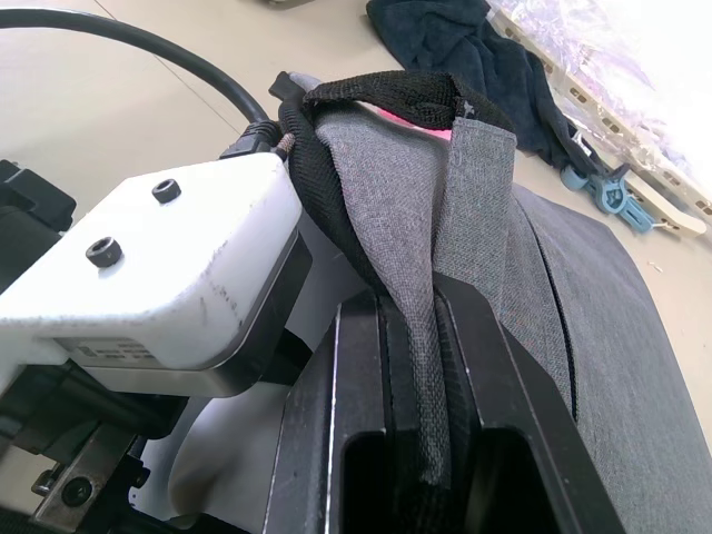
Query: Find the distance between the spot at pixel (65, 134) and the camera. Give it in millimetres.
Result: 239 mm.
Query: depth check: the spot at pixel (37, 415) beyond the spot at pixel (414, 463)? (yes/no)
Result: Yes.
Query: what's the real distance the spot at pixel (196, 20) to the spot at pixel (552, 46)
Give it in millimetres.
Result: 327 mm.
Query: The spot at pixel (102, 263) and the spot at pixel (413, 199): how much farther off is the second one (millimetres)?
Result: 24 mm.
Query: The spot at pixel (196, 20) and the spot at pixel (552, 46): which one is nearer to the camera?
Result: The spot at pixel (196, 20).
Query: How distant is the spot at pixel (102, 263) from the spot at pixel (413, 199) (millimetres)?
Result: 64 mm.
